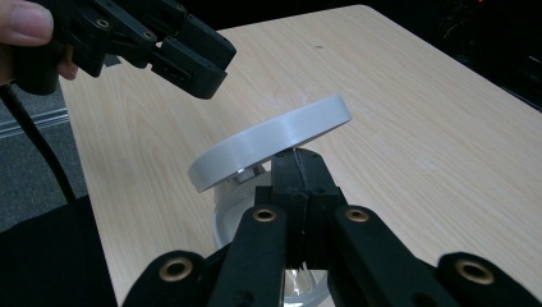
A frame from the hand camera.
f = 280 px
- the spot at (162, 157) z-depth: 30 centimeters
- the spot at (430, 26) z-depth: 164 centimeters
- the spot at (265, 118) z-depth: 35 centimeters
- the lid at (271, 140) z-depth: 9 centimeters
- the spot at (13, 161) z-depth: 96 centimeters
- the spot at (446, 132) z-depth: 37 centimeters
